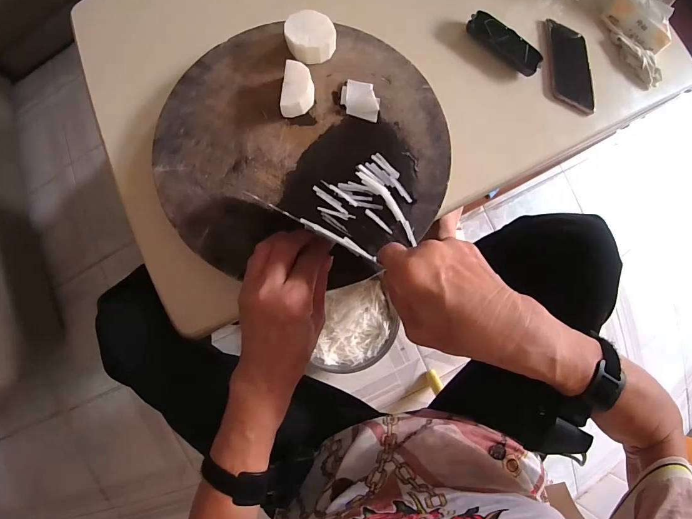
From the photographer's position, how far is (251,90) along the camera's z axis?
374 mm

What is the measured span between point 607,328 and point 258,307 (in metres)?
1.064

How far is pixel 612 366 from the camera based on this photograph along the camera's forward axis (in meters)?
0.233

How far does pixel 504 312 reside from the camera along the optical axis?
23.6cm

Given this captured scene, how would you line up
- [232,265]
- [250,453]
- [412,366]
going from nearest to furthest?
[250,453]
[232,265]
[412,366]

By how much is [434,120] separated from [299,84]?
147 mm

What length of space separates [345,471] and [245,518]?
112 millimetres

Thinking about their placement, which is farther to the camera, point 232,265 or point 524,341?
point 232,265

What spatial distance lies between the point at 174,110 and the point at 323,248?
0.741 ft

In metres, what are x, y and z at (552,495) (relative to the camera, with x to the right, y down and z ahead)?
(0.226, 0.240, 0.305)

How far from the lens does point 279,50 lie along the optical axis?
38.7 centimetres

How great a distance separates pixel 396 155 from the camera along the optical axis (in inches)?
14.92

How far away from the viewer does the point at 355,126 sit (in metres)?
0.378

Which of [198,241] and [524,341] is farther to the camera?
[198,241]

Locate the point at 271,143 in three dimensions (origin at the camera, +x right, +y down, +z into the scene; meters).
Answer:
(-0.073, -0.117, 0.371)

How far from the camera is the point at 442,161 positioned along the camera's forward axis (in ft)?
1.257

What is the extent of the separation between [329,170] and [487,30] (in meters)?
0.314

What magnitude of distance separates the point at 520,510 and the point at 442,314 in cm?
16.3

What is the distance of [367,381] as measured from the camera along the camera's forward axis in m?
0.858

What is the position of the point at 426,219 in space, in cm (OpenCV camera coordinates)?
(7.9, -3.9, 37.1)

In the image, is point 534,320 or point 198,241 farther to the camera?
point 198,241

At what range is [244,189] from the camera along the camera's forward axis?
1.177 feet

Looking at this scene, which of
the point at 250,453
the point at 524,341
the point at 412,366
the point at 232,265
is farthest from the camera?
the point at 412,366
